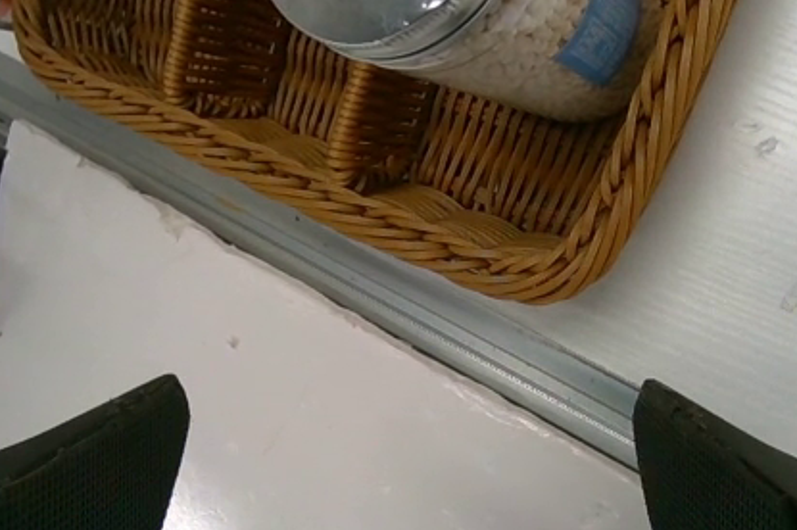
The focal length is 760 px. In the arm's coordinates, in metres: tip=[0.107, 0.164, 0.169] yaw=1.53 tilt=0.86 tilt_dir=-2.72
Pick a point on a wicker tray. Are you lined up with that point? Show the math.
Wicker tray: pixel (146, 22)
Spot straight below the gripper: (616, 302)
Gap right in the image: about -0.232 m
Gap up in the image: about 0.125 m
Image right, in the arm's axes = (cos(yaw), sin(yaw)) = (cos(1.53), sin(1.53)) = (0.041, 0.999)
Image up, in the arm's axes = (-sin(yaw), cos(yaw)) = (-0.999, 0.041)
Move = gap right * image right + gap up * image up = -0.232 * (0.041, 0.999) + 0.125 * (-0.999, 0.041) = (-0.134, -0.227) m
Goal = tip + move = (0.107, 0.164) + (-0.134, -0.227) = (-0.027, -0.063) m
Length of the move = sqrt((-0.134)^2 + (-0.227)^2) = 0.264 m
Lined up (within 0.02 m)? 0.264 >= 0.02, so no
